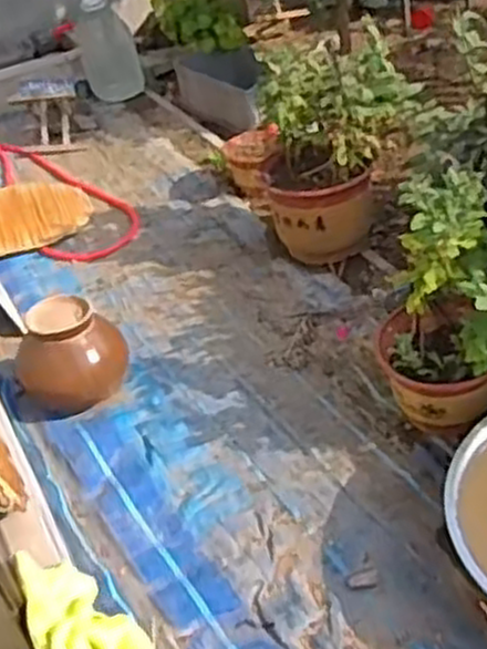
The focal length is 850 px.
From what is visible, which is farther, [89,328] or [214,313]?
[214,313]

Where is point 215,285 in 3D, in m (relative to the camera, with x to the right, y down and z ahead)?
(-0.091, -0.131, 2.853)

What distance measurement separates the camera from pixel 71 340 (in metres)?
2.311

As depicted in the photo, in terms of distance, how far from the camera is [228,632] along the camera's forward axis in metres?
1.757

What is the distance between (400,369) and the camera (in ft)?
6.490

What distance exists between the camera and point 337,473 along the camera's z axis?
205.6 centimetres

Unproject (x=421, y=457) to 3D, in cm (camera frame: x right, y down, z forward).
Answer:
(43.7, 32.8, 204.5)

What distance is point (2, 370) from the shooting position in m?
2.674

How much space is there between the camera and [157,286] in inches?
114.38

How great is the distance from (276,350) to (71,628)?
63.00 inches

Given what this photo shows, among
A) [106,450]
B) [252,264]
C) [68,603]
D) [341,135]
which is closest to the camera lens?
[68,603]

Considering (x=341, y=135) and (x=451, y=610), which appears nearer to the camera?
(x=451, y=610)

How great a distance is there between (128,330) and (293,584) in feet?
3.759

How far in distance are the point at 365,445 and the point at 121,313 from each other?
104.2 cm

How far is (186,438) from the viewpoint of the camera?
224.3 cm

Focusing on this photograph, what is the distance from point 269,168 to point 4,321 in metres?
1.014

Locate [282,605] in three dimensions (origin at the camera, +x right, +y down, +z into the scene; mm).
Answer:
(84, 592, 1785)

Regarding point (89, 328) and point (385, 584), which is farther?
point (89, 328)

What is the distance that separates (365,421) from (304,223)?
30.28 inches

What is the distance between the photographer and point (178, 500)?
2064 millimetres

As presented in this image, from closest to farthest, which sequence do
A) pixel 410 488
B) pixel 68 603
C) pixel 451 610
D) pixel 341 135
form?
pixel 68 603 < pixel 451 610 < pixel 410 488 < pixel 341 135

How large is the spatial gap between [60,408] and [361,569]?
0.965m

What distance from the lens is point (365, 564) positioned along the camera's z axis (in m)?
1.804
